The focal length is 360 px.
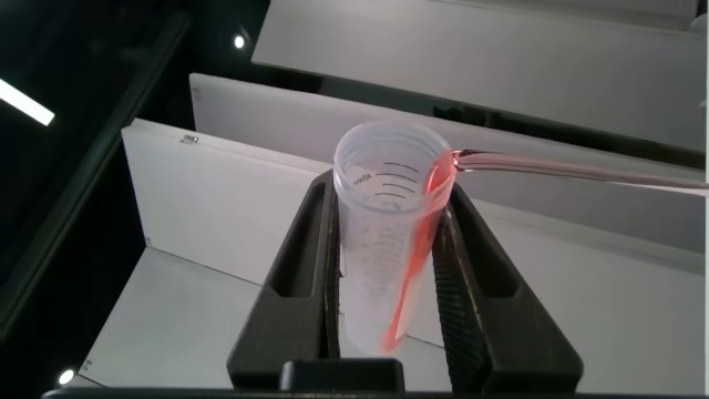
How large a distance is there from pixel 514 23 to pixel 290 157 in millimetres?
1082

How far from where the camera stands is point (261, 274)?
42.01 inches

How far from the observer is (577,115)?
127.5 centimetres

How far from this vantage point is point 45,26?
2155 mm

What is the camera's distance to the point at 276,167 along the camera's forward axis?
84.0 cm

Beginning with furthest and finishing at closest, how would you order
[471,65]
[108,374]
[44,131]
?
[44,131], [471,65], [108,374]

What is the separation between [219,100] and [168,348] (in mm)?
781

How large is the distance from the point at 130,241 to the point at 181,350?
218.0cm

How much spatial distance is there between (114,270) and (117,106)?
50.17 inches

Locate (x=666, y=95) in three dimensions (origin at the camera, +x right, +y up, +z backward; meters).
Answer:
(1.099, 0.353, -1.223)

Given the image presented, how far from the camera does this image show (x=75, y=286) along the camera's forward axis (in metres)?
2.714

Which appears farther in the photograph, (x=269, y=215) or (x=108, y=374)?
(x=108, y=374)

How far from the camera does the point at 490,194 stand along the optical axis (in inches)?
39.07

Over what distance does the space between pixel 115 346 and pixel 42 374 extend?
8.006 ft

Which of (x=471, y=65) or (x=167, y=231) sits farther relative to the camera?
(x=471, y=65)

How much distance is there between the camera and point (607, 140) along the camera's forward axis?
4.165 ft

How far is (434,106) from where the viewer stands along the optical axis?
140.5 cm

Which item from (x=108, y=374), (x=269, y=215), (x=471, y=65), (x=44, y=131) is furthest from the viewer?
(x=44, y=131)

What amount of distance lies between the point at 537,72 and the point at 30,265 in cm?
335.8

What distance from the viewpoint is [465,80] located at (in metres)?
1.364

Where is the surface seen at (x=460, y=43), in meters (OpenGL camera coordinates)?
(0.437, 0.599, -1.383)

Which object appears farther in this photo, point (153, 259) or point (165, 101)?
point (165, 101)

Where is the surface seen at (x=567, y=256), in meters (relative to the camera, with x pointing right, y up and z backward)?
(0.448, -0.119, -0.723)
